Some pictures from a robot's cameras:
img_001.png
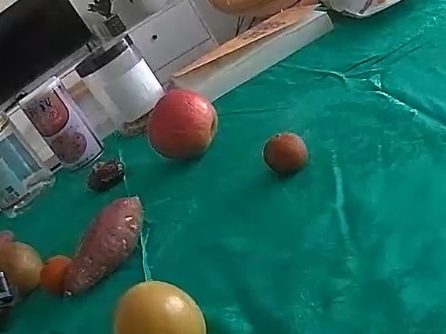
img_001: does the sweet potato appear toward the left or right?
Left

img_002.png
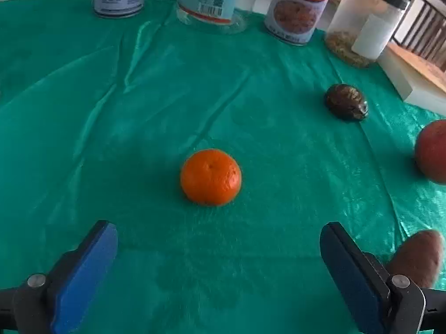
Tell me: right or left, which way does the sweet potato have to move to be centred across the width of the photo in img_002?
Left

